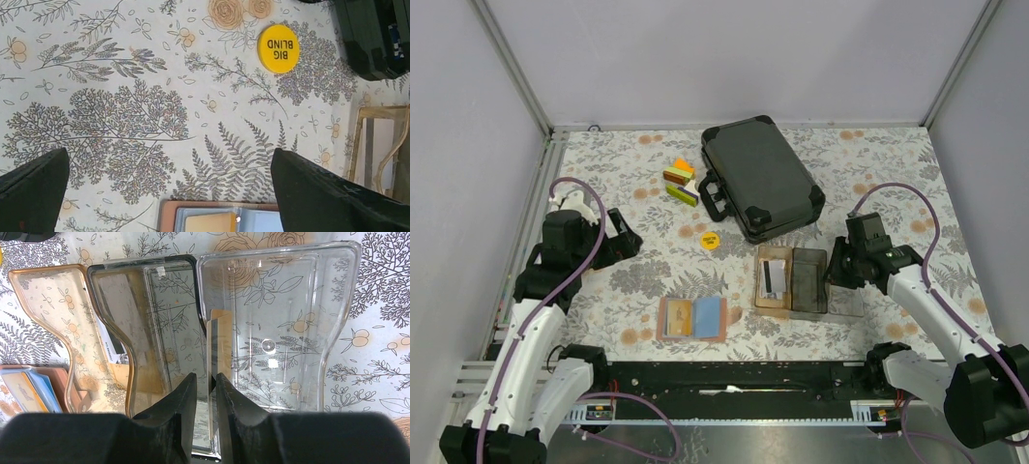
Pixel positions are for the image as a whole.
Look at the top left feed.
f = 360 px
Quick one: the spot at pixel <128, 93> or the spot at pixel <12, 215>, which is farther out from the camera? Return JSON. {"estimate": "spot at pixel <128, 93>"}
The spot at pixel <357, 16> vs the spot at pixel <138, 26>: how much deeper into the scene is the first? Answer in inches. Roughly is fine. Return JSON. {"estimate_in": 3}
5 in — is the spot at pixel <95, 217> closer than that to the camera? Return JSON. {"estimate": false}
The spot at pixel <209, 65> vs the spot at pixel <341, 195>: is the first one nearer the camera? Return JSON. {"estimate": false}
What is the direct line distance between the spot at pixel <12, 215> and the spot at pixel <209, 65>? Answer in inches. Roughly is fine. Return JSON. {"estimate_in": 10}
dist the spot at pixel <138, 26> to the spot at pixel <357, 16>? Answer in inches. Roughly is fine. Return JSON. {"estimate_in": 9}
